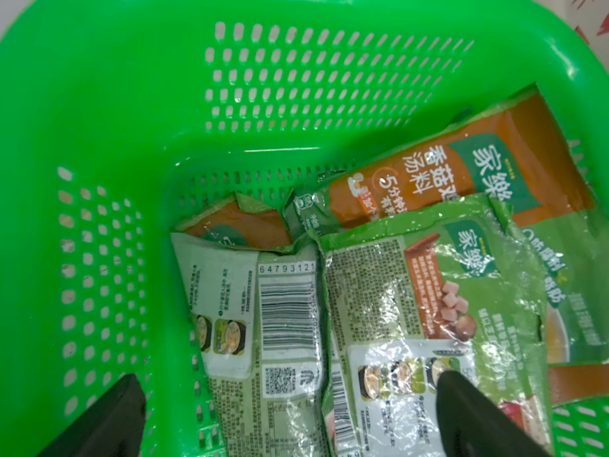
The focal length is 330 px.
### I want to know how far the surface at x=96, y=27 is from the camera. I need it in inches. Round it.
About 4 in.

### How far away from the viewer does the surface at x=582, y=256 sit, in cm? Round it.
17 cm, roughly.

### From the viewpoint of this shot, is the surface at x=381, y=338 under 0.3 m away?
Yes.

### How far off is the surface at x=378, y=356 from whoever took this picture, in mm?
The depth is 174 mm.

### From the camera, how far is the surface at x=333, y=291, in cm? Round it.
Close to 18 cm.

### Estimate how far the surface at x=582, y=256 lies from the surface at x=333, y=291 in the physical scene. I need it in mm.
122 mm

